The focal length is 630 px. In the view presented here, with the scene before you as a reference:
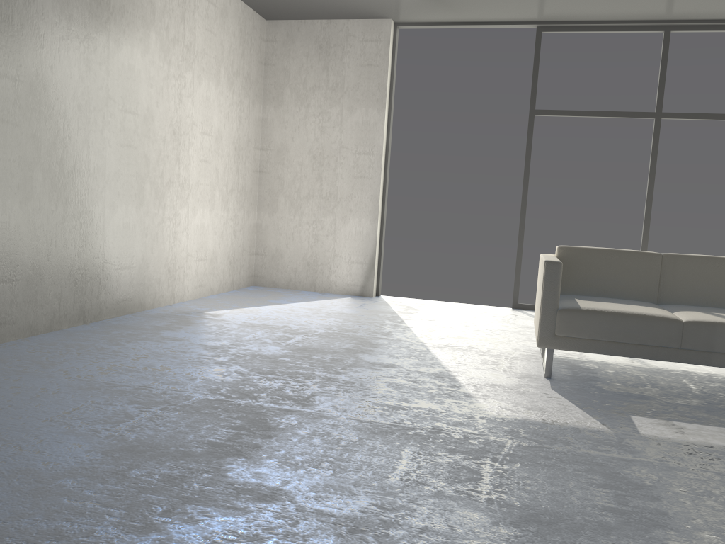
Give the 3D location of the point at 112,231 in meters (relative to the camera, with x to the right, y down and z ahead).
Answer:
(-1.56, -0.25, 3.92)

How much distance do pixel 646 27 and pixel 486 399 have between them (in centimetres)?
403

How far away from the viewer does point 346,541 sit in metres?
1.47

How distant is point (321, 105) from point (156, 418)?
13.6ft

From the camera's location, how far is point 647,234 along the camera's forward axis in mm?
5338

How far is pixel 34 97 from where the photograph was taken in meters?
3.21

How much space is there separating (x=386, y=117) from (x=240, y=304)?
2203 mm

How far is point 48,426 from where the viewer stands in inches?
81.3

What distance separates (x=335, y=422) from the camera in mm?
2292

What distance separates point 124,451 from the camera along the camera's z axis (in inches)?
74.9

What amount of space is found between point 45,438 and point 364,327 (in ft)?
8.19

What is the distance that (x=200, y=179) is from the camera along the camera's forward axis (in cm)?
492

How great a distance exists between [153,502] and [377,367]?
5.52 ft

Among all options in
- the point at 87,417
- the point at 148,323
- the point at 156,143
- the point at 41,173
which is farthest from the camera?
the point at 156,143

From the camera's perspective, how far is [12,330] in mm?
3207

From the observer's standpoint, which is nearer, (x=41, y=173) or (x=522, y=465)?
(x=522, y=465)

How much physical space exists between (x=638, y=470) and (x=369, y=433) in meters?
0.88

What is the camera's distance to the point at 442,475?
74.0 inches

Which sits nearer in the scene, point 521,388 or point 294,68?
point 521,388

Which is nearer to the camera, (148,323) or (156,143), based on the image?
(148,323)

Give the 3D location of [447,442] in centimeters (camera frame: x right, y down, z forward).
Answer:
(29, 59, 216)

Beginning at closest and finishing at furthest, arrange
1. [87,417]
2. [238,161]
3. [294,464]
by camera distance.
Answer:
1. [294,464]
2. [87,417]
3. [238,161]

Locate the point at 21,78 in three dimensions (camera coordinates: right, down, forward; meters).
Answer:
(-1.70, -0.96, 3.12)
